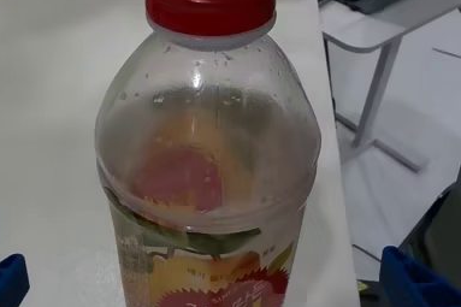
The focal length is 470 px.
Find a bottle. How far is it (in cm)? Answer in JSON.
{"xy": [207, 159], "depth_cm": 11.8}
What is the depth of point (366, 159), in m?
1.56
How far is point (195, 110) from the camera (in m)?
0.12
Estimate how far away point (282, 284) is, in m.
0.17
